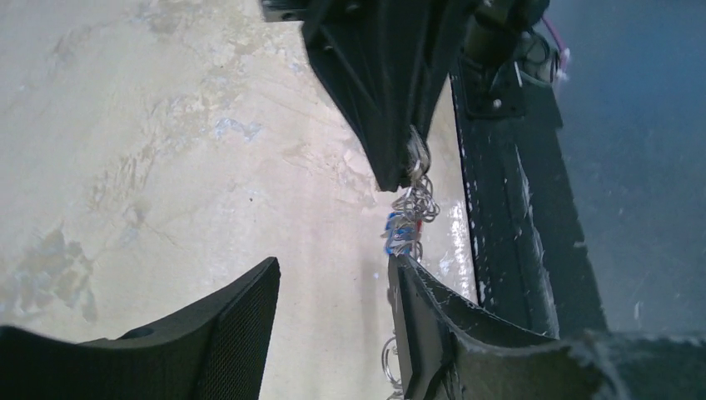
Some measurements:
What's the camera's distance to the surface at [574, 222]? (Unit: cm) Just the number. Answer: 36.8
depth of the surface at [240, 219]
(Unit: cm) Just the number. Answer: 38.0
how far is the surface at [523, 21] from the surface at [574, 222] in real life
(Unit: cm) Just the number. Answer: 21.6
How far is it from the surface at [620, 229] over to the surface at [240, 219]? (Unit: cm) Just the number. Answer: 39.6
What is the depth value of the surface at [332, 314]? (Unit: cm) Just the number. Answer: 33.7
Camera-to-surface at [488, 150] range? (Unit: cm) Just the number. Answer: 41.1
